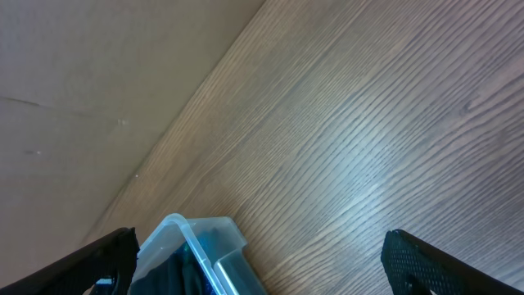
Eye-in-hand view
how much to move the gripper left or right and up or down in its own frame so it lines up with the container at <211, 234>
Left by 8.1 cm; down by 24.2 cm.
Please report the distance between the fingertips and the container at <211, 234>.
36.8 cm.
